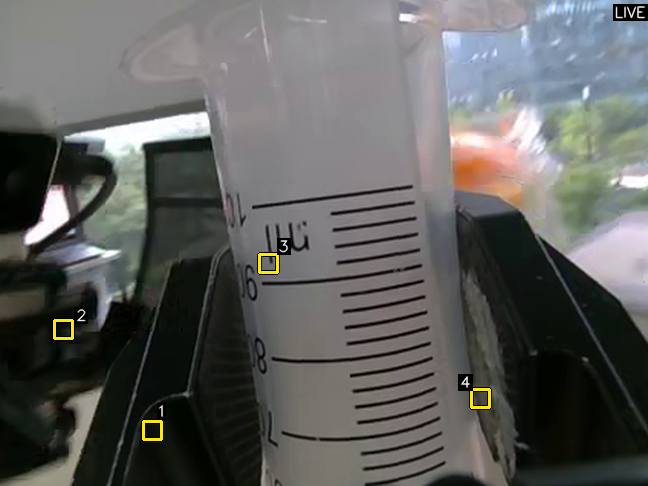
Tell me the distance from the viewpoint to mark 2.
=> About 199 mm.
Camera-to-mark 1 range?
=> About 63 mm.
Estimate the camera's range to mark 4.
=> About 91 mm.
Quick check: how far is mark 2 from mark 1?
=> About 153 mm.
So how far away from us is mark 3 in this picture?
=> About 85 mm.
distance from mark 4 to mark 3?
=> About 37 mm.
